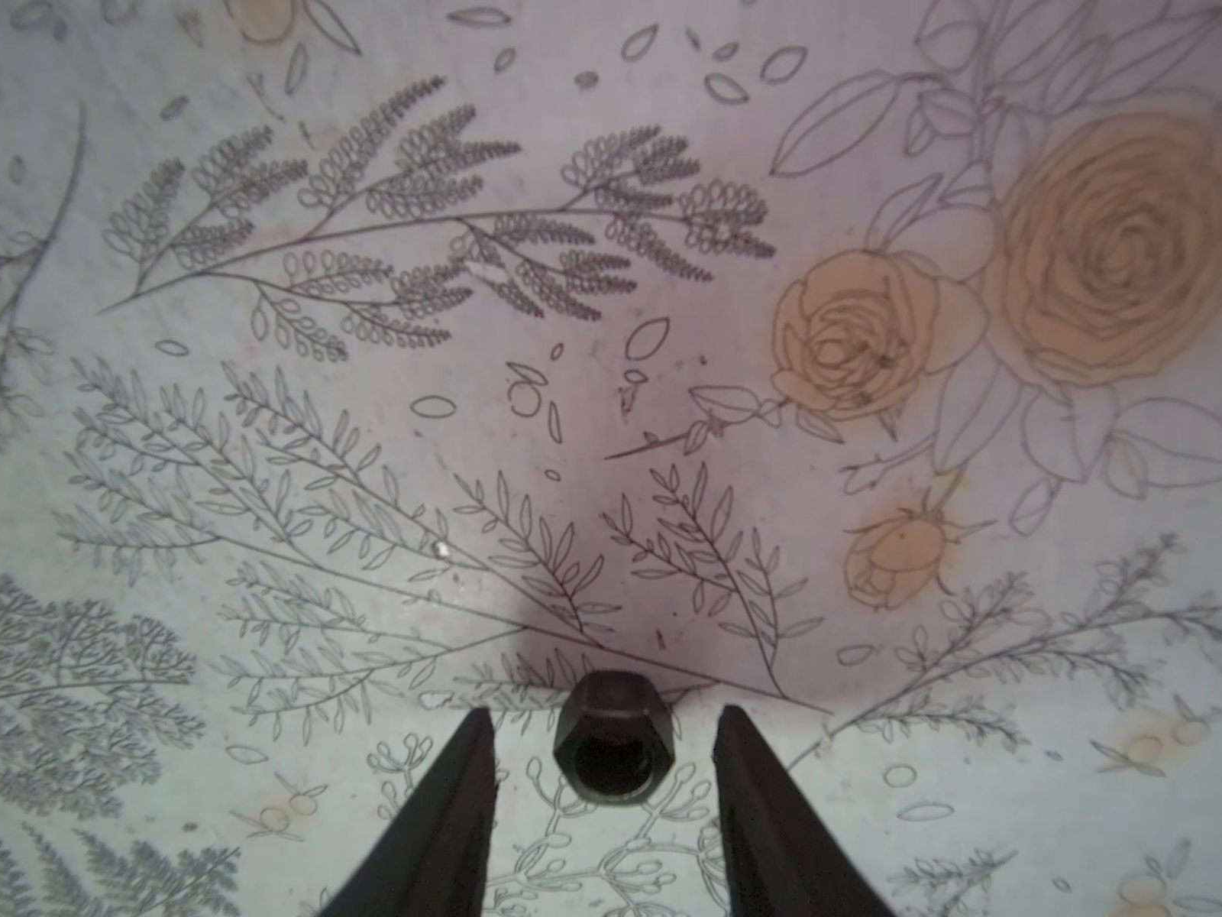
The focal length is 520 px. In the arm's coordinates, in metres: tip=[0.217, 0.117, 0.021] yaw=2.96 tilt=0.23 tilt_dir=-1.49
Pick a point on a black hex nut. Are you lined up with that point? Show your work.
Black hex nut: pixel (613, 746)
Spot straight below the gripper: (601, 736)
Error right in the picture ≈ 0.003 m
Error up in the picture ≈ -0.005 m
Picture right, in the arm's axes = (cos(yaw), sin(yaw)) = (cos(2.96), sin(2.96)) = (-0.984, 0.181)
Picture up, in the arm's axes = (-sin(yaw), cos(yaw)) = (-0.181, -0.984)
Move = error right × picture right + error up × picture up = 0.003 × (-0.984, 0.181) + (-0.005) × (-0.181, -0.984) = (-0.002, 0.005) m
New position = tip + move = (0.217, 0.117) + (-0.002, 0.005) = (0.215, 0.122) m
Distance to move = √((-0.002)² + 0.005²) = 0.005 m
Lined up (within 0.02 m)? 0.005 < 0.02, so yes
